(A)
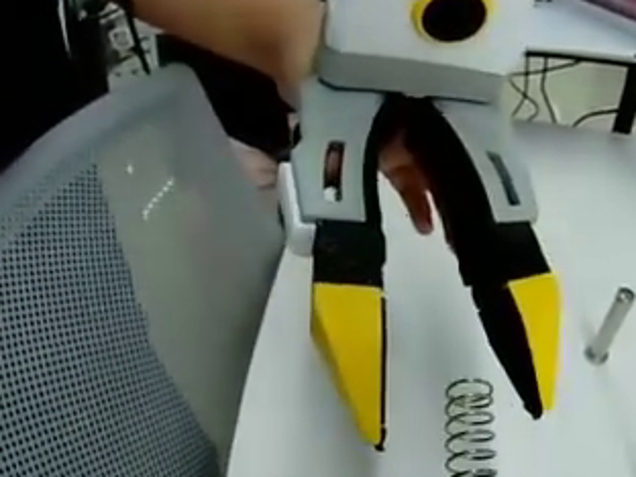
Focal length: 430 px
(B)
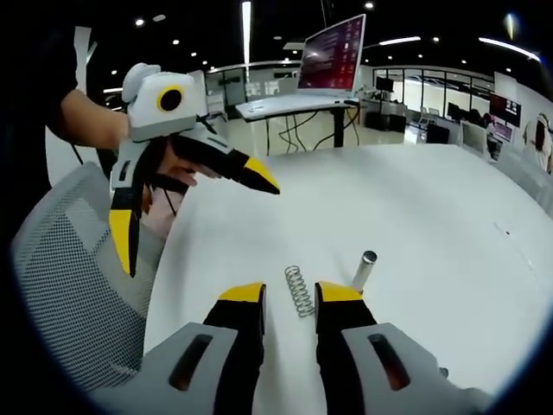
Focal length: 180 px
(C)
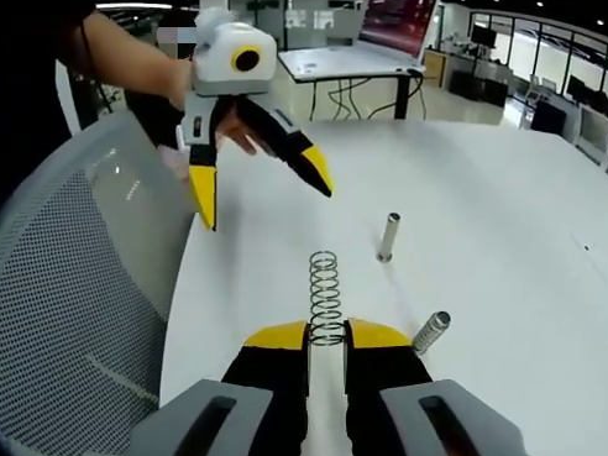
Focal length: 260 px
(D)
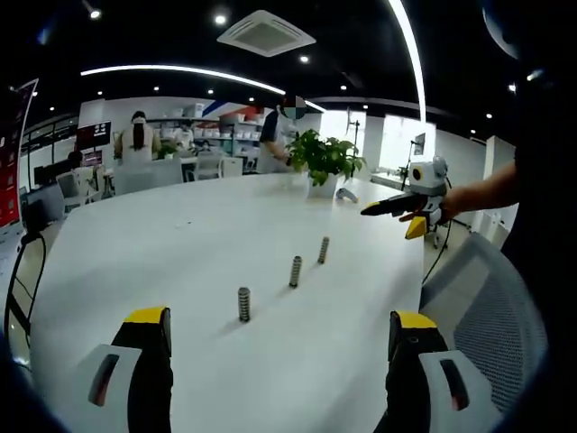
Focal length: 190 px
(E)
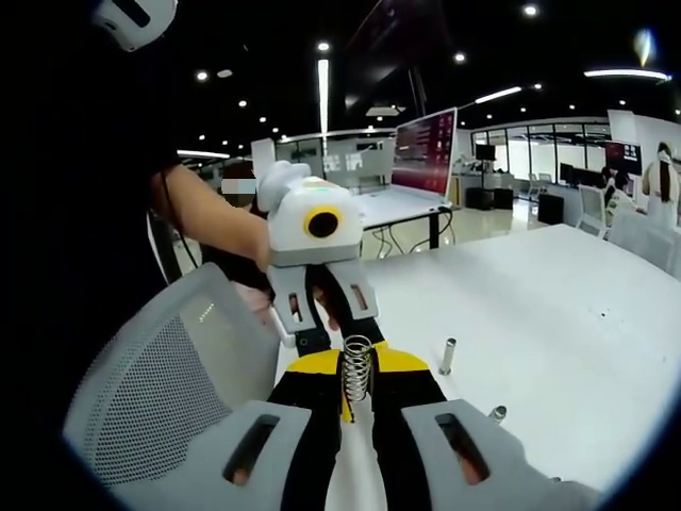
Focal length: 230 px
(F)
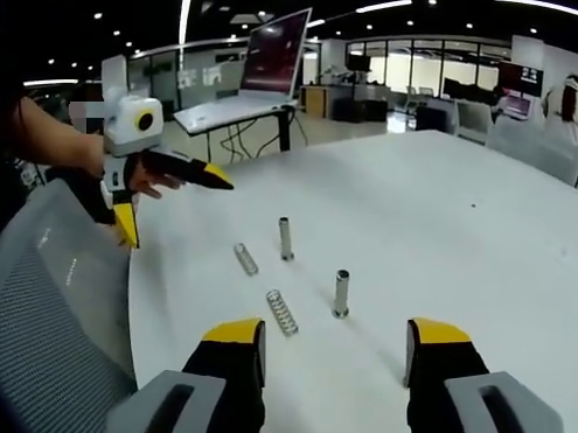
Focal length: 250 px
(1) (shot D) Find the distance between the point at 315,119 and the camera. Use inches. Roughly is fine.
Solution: 199 inches
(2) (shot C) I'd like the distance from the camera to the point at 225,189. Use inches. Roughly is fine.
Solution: 15 inches
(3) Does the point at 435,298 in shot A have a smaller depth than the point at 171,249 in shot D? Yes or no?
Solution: yes
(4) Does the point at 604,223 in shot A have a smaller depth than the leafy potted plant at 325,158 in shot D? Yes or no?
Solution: yes
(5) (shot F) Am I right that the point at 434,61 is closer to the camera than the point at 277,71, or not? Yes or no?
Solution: no
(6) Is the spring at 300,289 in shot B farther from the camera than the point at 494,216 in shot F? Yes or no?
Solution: no
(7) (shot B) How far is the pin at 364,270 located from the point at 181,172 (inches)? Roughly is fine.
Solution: 10 inches
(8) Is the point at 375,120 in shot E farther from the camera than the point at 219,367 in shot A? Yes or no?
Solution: yes
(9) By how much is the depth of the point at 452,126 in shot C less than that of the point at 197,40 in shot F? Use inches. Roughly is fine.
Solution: 150 inches
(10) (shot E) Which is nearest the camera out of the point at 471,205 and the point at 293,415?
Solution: the point at 293,415
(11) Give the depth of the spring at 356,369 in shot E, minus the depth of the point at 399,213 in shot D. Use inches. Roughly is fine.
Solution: -9 inches
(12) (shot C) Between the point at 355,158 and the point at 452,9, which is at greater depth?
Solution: the point at 452,9
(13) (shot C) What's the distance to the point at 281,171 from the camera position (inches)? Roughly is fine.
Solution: 16 inches
